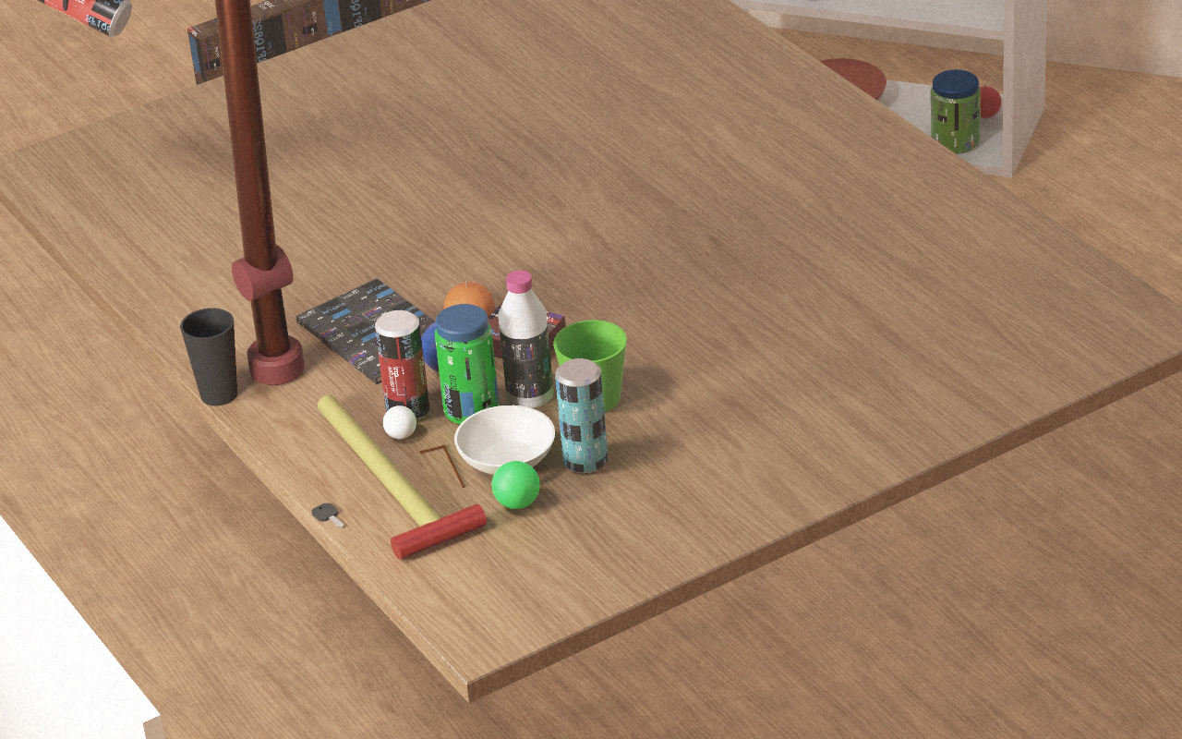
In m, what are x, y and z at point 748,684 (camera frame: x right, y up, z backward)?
(0.228, -0.456, -4.568)

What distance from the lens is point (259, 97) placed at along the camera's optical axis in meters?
3.642

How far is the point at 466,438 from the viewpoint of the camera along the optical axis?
372.5 cm

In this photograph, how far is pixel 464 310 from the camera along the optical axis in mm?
3732

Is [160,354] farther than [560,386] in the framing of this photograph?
Yes

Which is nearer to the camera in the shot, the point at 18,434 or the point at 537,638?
the point at 537,638

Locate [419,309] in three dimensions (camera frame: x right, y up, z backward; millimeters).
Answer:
(-216, 75, -3968)

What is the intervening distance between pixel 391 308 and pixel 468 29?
71.9 centimetres

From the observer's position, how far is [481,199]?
13.734 ft

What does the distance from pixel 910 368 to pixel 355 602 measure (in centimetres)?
126.7

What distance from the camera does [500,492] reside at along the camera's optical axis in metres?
3.614

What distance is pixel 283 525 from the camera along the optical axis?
194.58 inches

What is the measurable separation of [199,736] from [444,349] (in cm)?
107.9

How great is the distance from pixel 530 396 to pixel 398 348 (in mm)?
178

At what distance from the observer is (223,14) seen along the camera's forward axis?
11.661 ft

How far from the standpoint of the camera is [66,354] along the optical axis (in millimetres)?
5363

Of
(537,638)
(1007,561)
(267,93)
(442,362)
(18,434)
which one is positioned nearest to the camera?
(537,638)

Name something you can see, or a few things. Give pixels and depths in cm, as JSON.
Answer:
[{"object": "hammer", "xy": [402, 489], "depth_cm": 364.8}]
